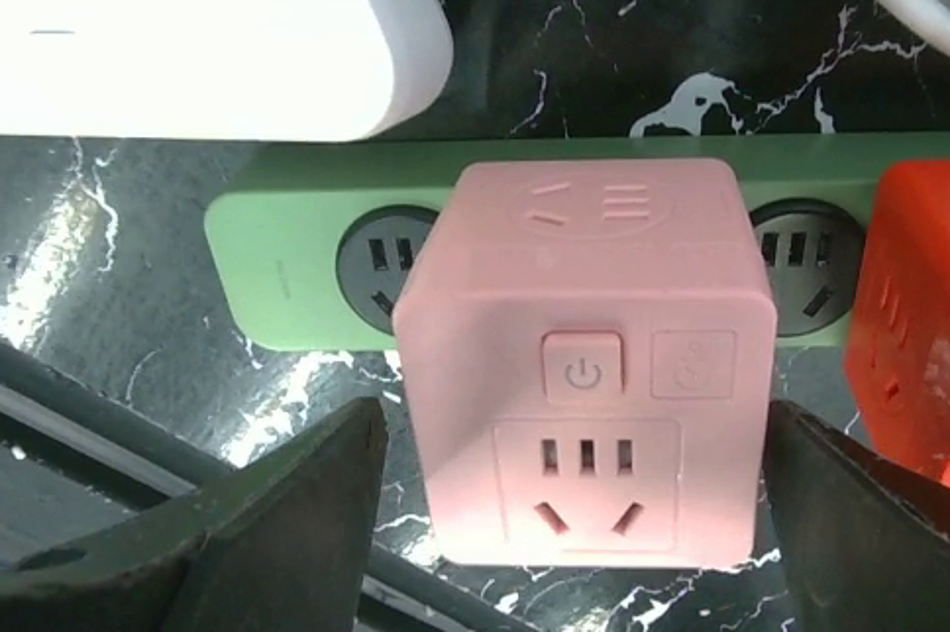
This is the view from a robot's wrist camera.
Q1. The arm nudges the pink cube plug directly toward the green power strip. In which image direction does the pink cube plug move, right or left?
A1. left

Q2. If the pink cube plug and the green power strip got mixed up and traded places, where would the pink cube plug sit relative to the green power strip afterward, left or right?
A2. left

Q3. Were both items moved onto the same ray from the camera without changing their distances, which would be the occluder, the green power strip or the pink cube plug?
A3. the pink cube plug

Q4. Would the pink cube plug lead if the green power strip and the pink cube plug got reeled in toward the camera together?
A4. yes

